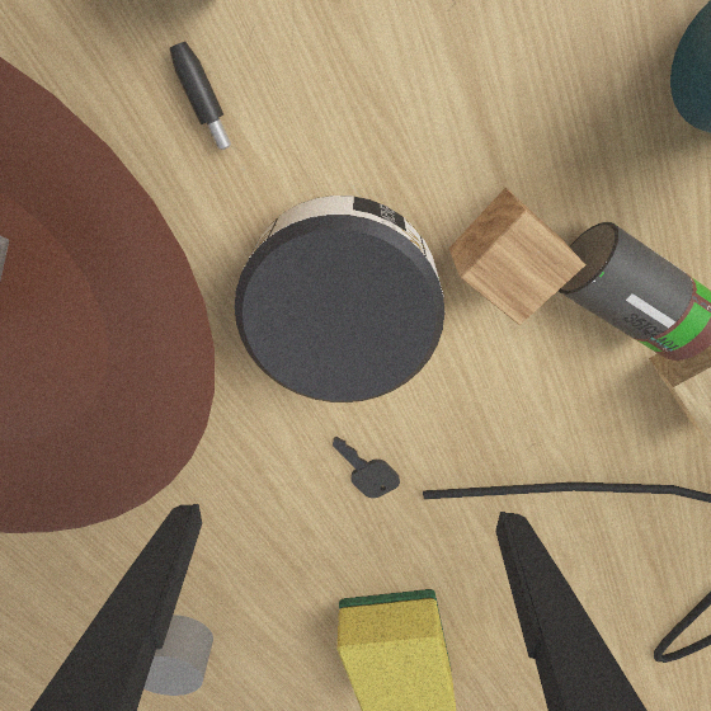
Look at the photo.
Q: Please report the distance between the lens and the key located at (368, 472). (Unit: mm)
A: 298
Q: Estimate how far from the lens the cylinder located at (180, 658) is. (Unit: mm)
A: 356
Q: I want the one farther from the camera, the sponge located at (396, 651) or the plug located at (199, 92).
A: sponge
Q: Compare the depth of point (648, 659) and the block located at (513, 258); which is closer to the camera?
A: block located at (513, 258)
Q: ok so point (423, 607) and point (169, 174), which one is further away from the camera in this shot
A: point (423, 607)
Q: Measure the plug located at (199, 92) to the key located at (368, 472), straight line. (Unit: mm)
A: 203
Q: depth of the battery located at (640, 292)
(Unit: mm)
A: 205
